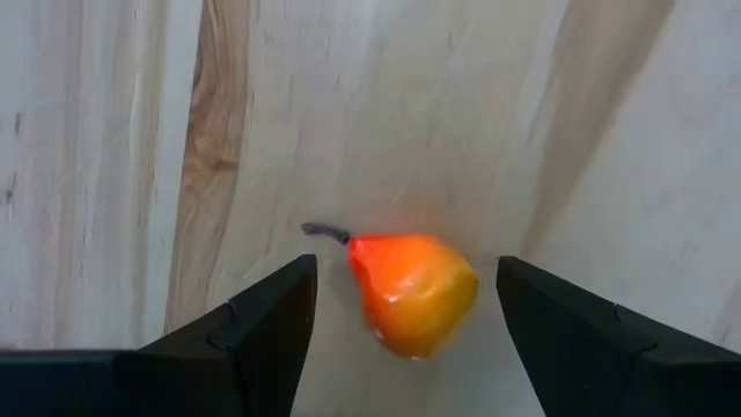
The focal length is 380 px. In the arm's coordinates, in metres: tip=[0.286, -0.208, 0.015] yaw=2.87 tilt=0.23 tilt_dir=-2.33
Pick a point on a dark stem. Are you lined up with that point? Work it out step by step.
Dark stem: pixel (328, 232)
Going straight down, the gripper lands at: (407, 277)
Offset right in the image ≈ -0.023 m
Offset up in the image ≈ 0.013 m
Image right, in the arm's axes = (cos(yaw), sin(yaw)) = (cos(2.87), sin(2.87)) = (-0.963, 0.268)
Image up, in the arm's axes = (-sin(yaw), cos(yaw)) = (-0.268, -0.963)
Move = offset right × image right + offset up × image up = -0.023 × (-0.963, 0.268) + 0.013 × (-0.268, -0.963) = (0.019, -0.019) m
Target = tip + move = (0.286, -0.208) + (0.019, -0.019) = (0.305, -0.227) m
Length of the move = √(0.019² + (-0.019)²) = 0.027 m
Lined up (within 0.02 m)? 0.027 ≥ 0.02, so no
